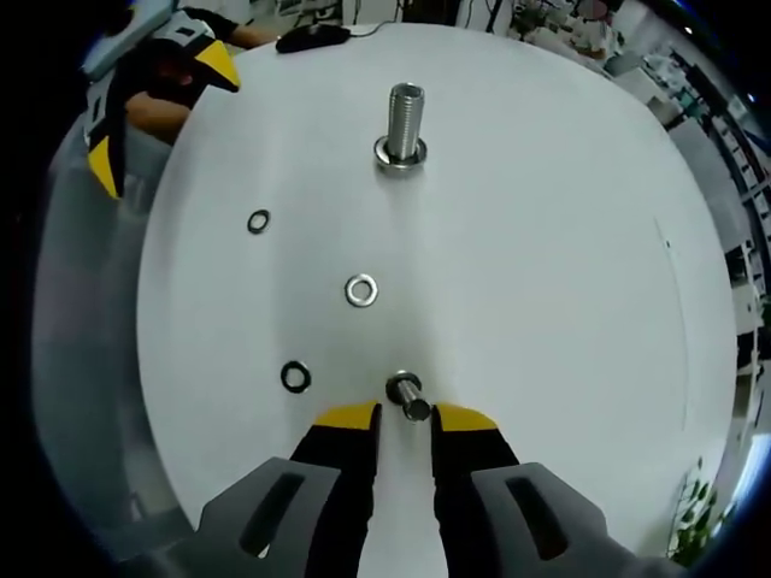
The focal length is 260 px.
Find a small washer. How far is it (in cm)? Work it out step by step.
Position in the image: (359, 301)
Endpoints: (345, 296), (376, 286)
Size in the image = sqrt((376 - 345)^2 + (296 - 286)^2) = 33 px
Actual size ≈ 1.9 cm
Depth = focal length * actual size / size in the image = 260 * 1.9 / 33 = 15.0 cm
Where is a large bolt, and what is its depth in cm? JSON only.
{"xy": [400, 151], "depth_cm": 14.6}
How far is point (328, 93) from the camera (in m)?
0.189
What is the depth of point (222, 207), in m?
0.157
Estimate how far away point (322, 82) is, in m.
0.195
